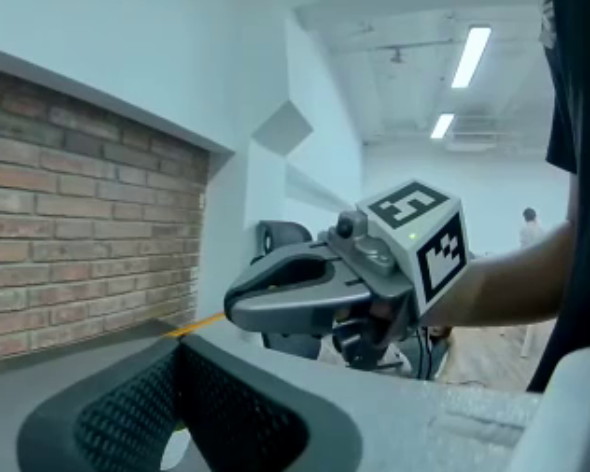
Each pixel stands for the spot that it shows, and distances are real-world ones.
Checking: how far is point (x=262, y=221) from point (x=219, y=187)? Approximately 0.22 m.
If you measured straight from point (x=309, y=200) to point (x=174, y=161) with a ruler, what would you get? Approximately 1.83 m.
How far apart, point to point, are point (x=394, y=45) and point (x=400, y=159)? Approximately 2.82 m.
